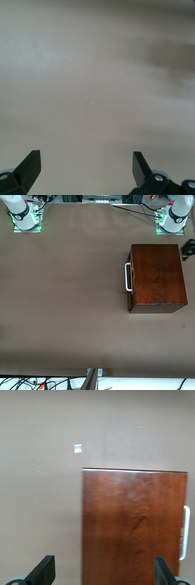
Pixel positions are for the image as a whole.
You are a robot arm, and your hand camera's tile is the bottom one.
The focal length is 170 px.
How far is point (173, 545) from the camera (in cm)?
43.1
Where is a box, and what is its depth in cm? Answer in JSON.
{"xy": [131, 534], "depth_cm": 42.6}
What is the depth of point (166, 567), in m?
0.127
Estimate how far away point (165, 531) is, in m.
0.426
